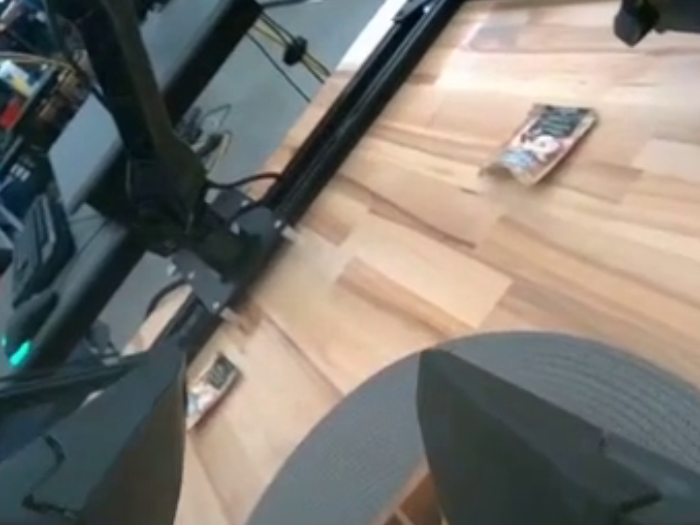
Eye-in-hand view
Q: How far is pixel (x=85, y=447) located from pixel (x=11, y=311), in mm?
A: 1123
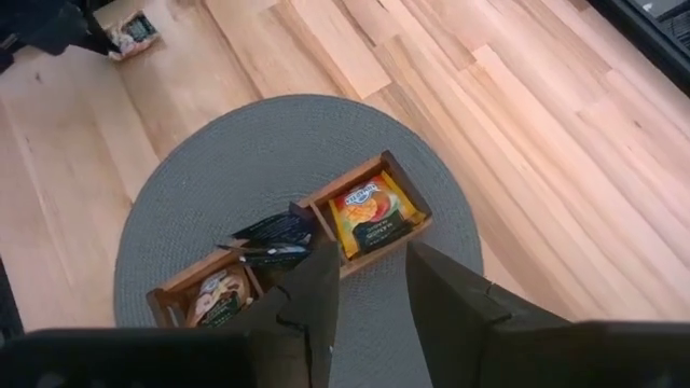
Q: How far is pixel (x=189, y=38) located from pixel (x=633, y=280), in mm?
A: 555
